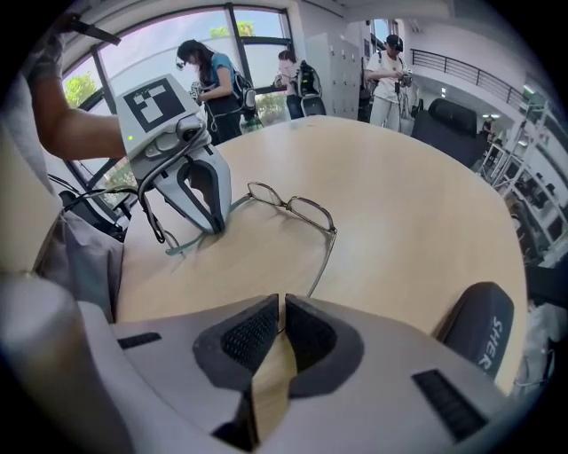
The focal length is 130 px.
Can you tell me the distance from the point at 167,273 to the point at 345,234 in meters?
0.250

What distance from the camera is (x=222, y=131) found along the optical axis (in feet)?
3.352

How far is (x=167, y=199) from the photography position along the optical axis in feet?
0.403

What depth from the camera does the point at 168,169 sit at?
0.397 feet

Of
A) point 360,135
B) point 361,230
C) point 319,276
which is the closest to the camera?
point 319,276

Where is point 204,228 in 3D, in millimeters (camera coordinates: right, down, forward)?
(-96, 0, 151)

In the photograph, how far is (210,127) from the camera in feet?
3.101

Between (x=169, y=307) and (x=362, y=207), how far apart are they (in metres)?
0.291

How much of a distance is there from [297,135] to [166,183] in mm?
436

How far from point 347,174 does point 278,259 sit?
205mm

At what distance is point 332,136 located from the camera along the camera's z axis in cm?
36.6

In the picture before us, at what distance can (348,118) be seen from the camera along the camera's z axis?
74.30 inches

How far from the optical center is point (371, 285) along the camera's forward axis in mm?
112

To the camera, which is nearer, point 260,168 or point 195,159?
point 195,159

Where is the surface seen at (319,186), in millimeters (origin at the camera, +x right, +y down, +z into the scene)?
(63, -71, 218)

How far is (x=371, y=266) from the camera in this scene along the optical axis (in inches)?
4.87

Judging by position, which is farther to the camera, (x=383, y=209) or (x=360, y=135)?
(x=360, y=135)
